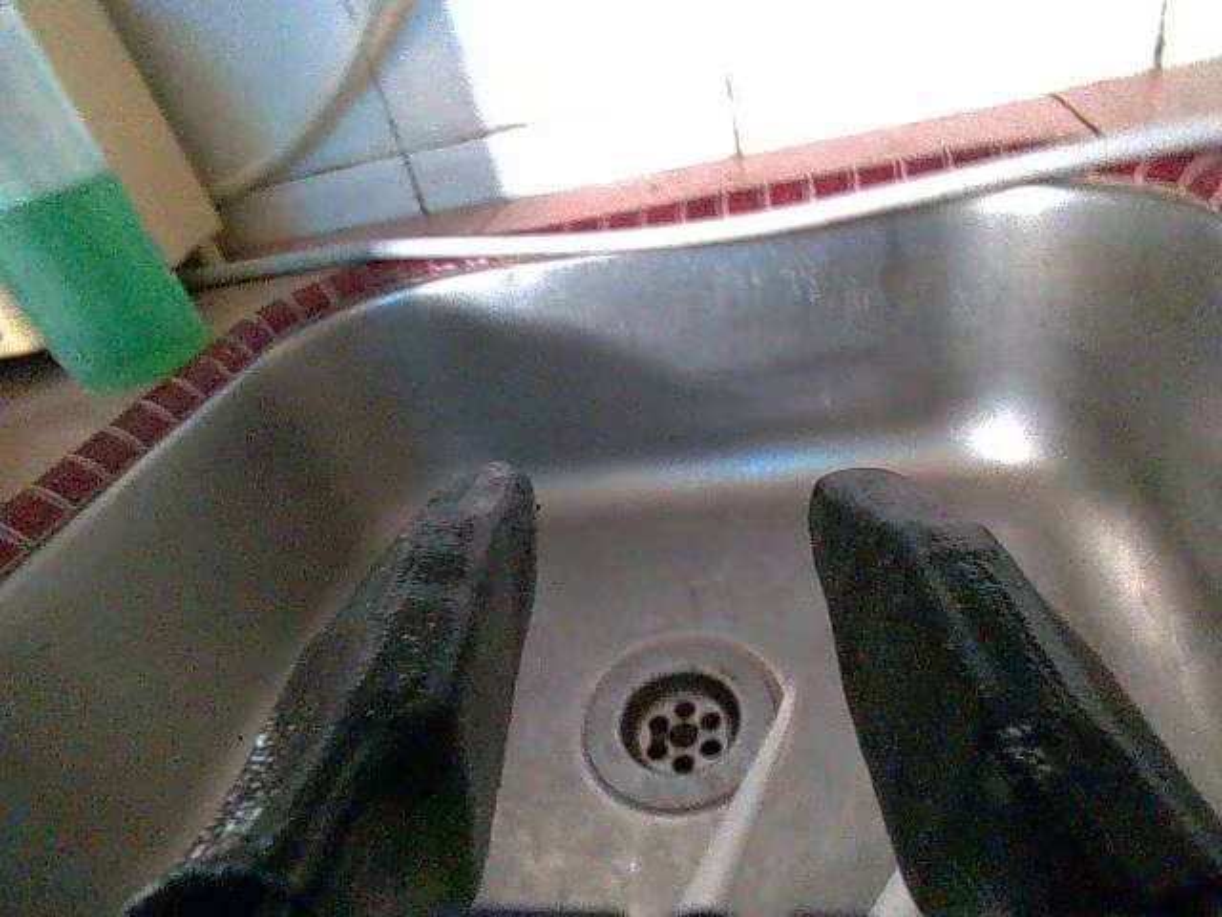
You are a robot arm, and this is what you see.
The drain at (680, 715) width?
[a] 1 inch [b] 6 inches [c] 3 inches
[c] 3 inches
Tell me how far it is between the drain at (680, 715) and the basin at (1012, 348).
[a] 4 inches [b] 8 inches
[b] 8 inches
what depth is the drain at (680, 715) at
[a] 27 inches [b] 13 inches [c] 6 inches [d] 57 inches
[b] 13 inches
